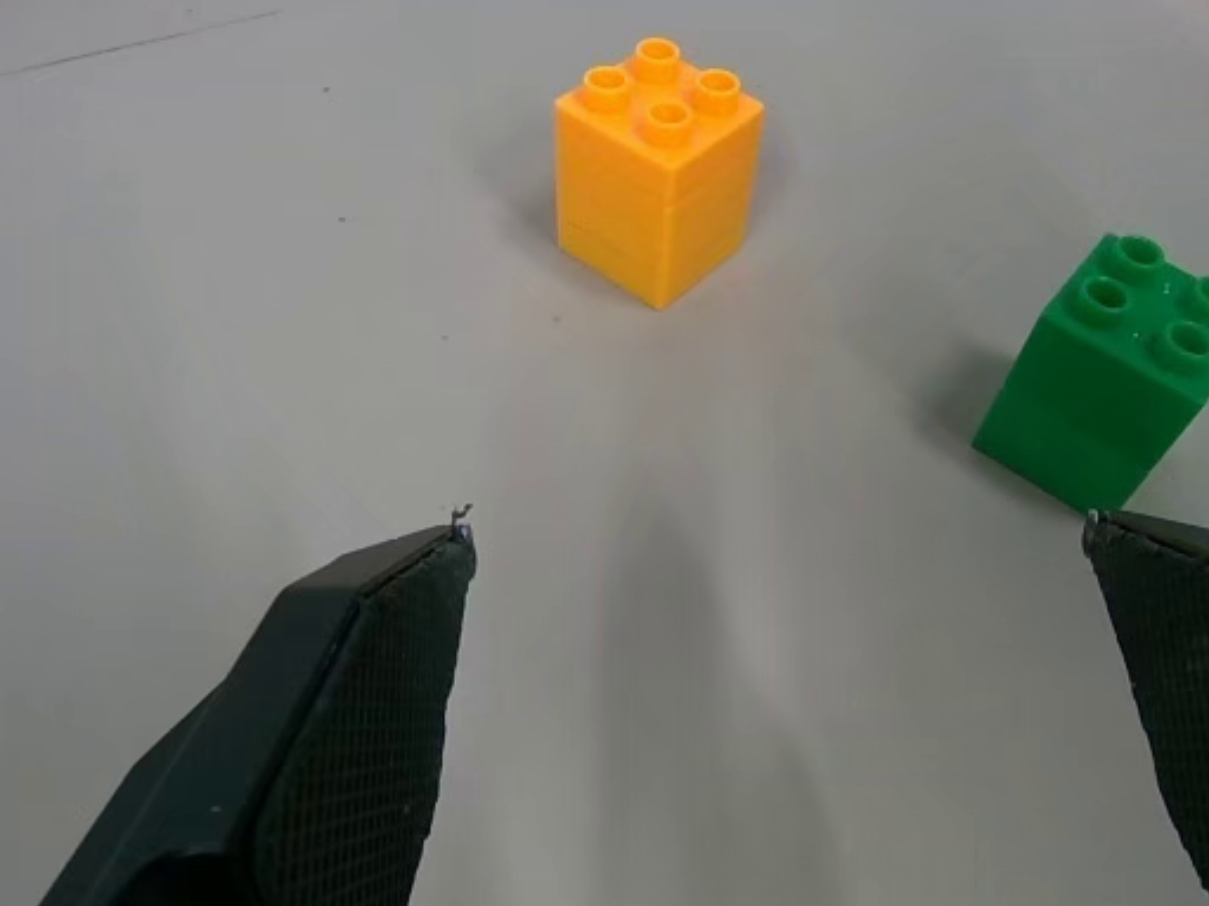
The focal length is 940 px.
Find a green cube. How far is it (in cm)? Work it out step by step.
Position in the image: (1117, 372)
Endpoints: (1044, 491), (1178, 268)
Apparent size = sqrt((1178 - 1044)^2 + (491 - 268)^2) = 260 px
Actual size ≈ 4.7 cm
Depth = focal length * actual size / apparent size = 940 * 4.7 / 260 = 17.0 cm
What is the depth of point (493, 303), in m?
0.198
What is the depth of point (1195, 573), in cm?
8.1
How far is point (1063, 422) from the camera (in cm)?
16.8
